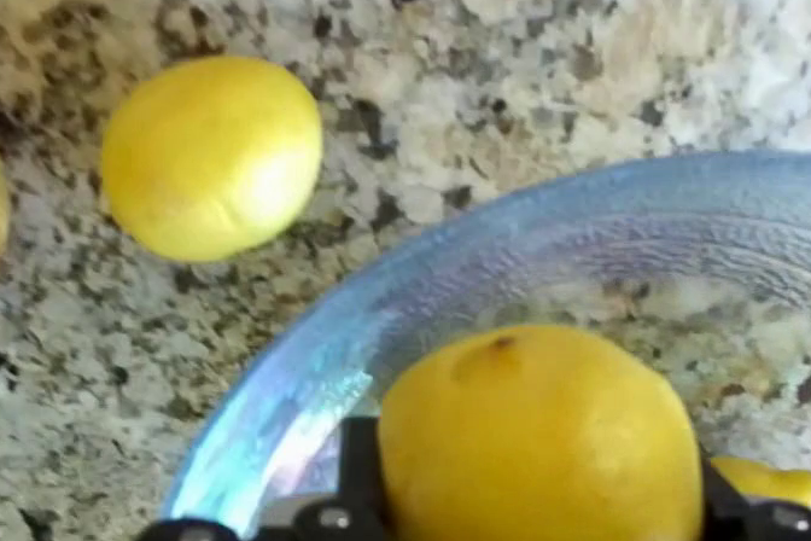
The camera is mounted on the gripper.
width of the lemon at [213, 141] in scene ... 6 centimeters
